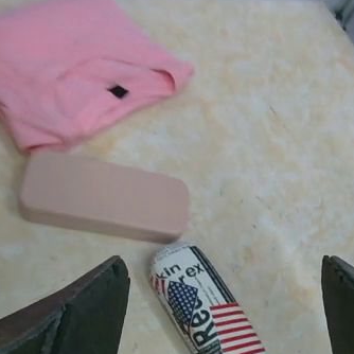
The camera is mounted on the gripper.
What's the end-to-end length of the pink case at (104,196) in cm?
About 16.5cm.
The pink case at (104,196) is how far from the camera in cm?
About 40.8cm.
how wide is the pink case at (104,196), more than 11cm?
No.
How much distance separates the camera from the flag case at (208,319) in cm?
About 37.9cm.
